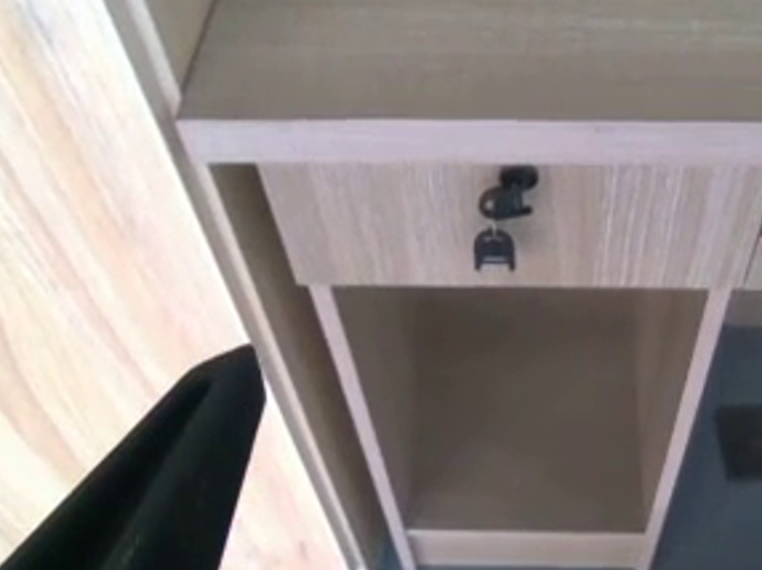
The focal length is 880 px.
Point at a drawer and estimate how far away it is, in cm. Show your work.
Location: (638, 227)
Edge pixels: (277, 224), (757, 228)
Apparent size = sqrt((757 - 277)^2 + (228 - 224)^2) = 480 px
Real size ≈ 28.4 cm
Depth = focal length * real size / apparent size = 880 * 28.4 / 480 = 52.1 cm
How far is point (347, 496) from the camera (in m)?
0.834
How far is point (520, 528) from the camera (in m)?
0.948
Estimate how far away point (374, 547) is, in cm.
97.0
